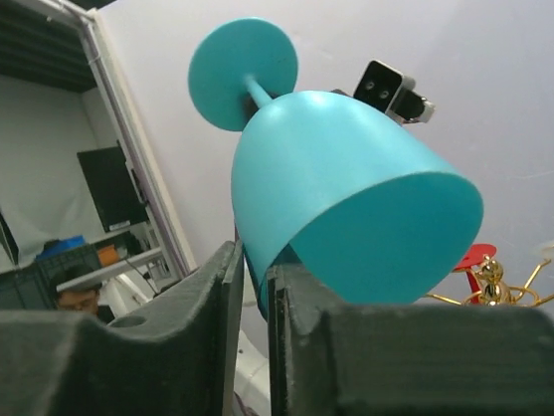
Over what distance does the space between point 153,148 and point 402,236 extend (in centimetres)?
74.1

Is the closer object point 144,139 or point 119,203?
point 144,139

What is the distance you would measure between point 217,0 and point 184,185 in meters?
0.374

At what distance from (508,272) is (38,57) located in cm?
359.6

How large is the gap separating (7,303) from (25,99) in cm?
187.8

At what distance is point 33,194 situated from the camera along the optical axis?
9.887 ft

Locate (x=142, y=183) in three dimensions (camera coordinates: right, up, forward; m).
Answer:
(-0.272, 0.049, 0.789)

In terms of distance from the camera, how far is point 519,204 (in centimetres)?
69.8

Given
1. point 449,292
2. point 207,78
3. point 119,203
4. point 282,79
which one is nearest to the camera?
point 207,78

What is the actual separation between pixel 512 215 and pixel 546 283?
5.41 inches

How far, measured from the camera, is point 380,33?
708mm

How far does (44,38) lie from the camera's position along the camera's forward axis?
9.613 feet

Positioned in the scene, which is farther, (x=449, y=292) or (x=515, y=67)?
(x=449, y=292)

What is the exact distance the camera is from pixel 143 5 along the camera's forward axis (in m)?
0.787

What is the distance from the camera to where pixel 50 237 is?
3031 millimetres

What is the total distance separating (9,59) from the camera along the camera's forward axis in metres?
2.940

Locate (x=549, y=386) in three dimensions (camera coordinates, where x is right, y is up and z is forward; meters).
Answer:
(0.021, -0.014, 0.030)

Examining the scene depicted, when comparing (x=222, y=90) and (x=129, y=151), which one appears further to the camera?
(x=129, y=151)

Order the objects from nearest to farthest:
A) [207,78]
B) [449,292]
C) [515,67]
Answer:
1. [207,78]
2. [515,67]
3. [449,292]

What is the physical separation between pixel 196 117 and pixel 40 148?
3050mm

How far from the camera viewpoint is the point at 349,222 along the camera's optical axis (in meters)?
0.177

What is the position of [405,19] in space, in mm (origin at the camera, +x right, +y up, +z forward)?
(231, 339, 696)

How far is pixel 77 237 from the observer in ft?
10.064
